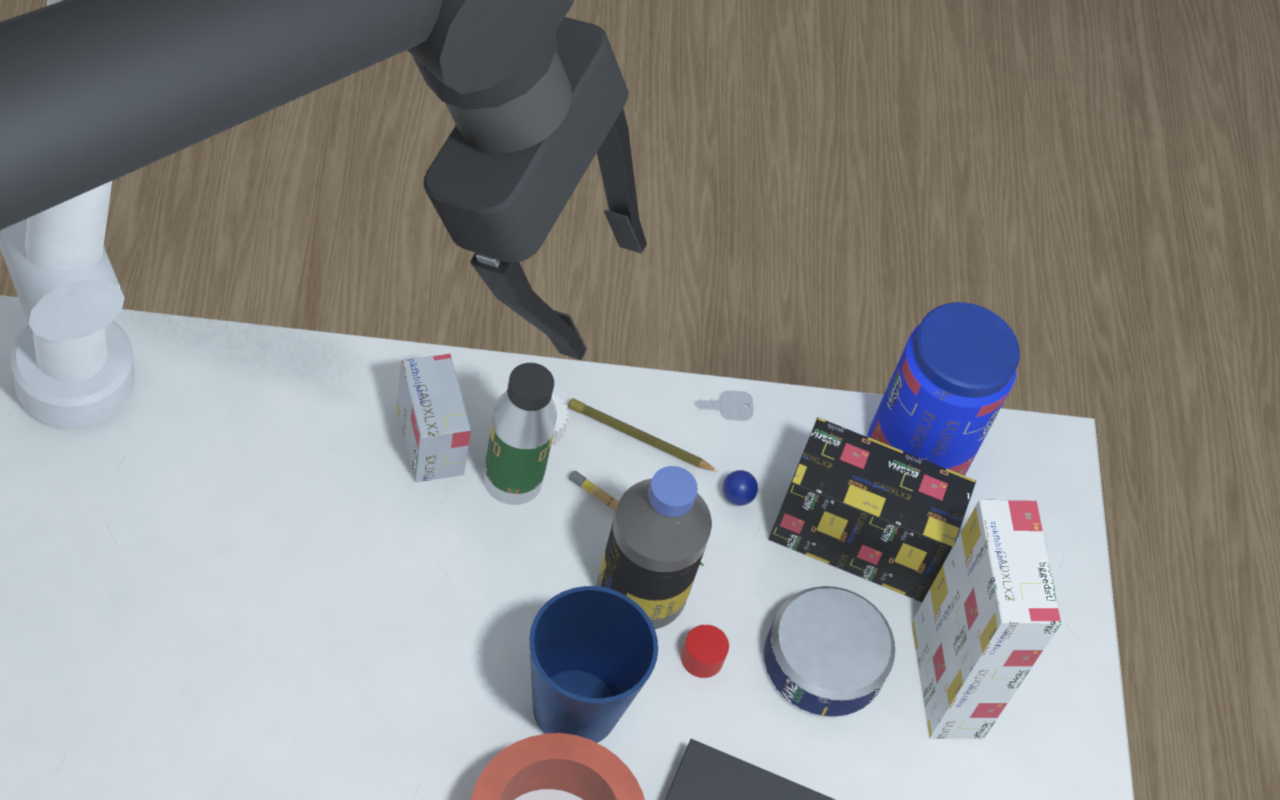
Q: Can you tell if the box at 985,619 is closer to the camera than pixel 573,142? Reply YES or NO.
A: NO
Q: Can you tell if the ball at 740,487 is closer to the camera than pixel 937,15? Reply YES or NO.
A: YES
Q: Can you tell if pixel 1187,336 is closer to the camera than pixel 403,391? Reply YES or NO.
A: NO
Q: Can you tell if the bottle at 521,435 is closer to the camera than pixel 929,0? Reply YES or NO.
A: YES
Q: How far does pixel 76,395 lie from the point of view of this shot in meters? Roughly is fine.
A: 1.4 m
Q: Can you estimate how far the bottle at 521,435 is from the box at 985,619 in meters? Roughly is fine.
A: 0.3 m
